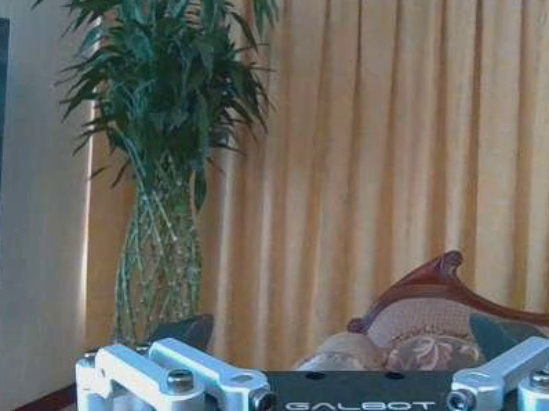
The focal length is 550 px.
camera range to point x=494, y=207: 2.25 metres
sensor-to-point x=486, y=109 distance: 2.27 metres
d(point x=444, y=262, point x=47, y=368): 1.91 metres
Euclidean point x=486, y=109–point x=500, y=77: 0.15 metres
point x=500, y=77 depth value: 2.25 metres
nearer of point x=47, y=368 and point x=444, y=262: point x=444, y=262
